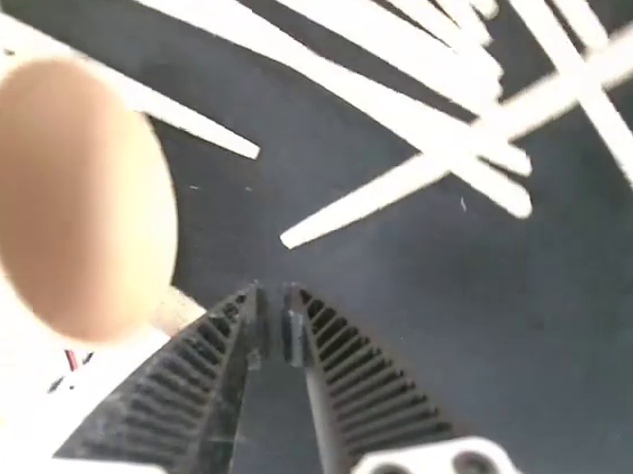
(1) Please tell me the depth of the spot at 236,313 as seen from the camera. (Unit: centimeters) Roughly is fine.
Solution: Around 12 cm.
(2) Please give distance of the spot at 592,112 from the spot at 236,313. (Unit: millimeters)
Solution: approx 124 mm
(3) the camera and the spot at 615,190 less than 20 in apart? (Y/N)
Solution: Y
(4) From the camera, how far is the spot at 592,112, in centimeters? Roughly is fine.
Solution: I'd say 16 cm.
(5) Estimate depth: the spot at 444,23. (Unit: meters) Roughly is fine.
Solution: It's 0.14 m away.
